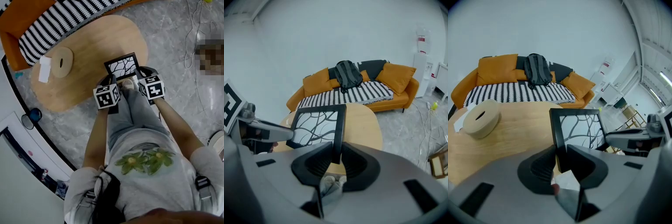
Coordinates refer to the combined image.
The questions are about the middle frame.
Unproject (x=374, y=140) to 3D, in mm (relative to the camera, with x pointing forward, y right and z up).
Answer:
(299, 201, -150)

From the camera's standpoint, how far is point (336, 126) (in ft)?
0.410

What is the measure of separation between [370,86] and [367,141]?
71.5 cm

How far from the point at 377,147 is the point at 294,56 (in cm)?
160.1

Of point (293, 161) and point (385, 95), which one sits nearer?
point (293, 161)

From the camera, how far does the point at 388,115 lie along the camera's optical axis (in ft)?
2.675

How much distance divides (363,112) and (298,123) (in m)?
0.410

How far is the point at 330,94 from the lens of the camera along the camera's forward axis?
2.897 ft

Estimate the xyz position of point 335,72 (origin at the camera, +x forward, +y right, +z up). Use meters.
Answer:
(0.922, -0.017, 0.603)

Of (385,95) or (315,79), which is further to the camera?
(315,79)

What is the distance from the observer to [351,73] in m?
0.814

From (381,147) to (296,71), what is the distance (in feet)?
5.147

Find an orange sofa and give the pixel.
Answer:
(400, 83)

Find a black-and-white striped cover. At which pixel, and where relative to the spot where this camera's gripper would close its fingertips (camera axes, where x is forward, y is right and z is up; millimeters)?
[344,98], offset (635, 99, 205)

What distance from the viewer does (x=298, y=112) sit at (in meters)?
0.167

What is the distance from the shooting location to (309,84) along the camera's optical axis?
1014 mm

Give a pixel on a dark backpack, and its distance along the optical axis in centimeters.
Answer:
[347, 74], 83.1 centimeters

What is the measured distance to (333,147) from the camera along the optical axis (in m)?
0.111

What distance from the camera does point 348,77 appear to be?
0.823 metres

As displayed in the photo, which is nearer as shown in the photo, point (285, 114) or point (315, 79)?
point (315, 79)
